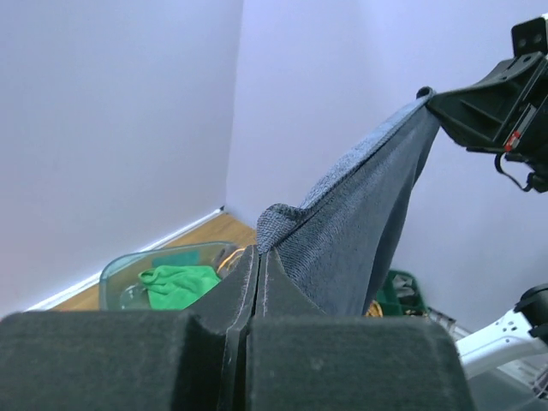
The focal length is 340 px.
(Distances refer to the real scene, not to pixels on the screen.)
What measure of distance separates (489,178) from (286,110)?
54.6 centimetres

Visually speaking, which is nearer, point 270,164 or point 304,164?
point 304,164

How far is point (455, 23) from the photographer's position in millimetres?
678

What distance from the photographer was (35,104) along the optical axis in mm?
603

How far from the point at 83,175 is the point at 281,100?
0.548 meters

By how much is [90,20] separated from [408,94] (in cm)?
67.8

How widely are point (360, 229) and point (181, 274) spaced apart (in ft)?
2.447

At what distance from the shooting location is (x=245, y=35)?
0.943 metres

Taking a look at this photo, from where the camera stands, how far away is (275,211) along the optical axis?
14.2cm

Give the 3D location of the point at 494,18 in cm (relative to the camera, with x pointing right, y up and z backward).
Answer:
(42.3, 37.0, -64.3)

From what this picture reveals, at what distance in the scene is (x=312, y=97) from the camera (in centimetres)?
90.7

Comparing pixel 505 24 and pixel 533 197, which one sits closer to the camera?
pixel 505 24

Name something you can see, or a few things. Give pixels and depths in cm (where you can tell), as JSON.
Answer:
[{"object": "clear plastic tub", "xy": [116, 274]}, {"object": "bright green towel", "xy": [181, 283], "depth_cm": 85.1}]

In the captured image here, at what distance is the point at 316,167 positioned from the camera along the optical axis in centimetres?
98.2

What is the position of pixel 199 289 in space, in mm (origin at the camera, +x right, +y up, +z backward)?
(-189, -199, -830)

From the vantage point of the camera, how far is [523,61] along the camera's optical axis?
1.125 feet

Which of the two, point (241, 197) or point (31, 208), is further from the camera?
point (241, 197)

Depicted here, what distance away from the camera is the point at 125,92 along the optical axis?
0.736 metres
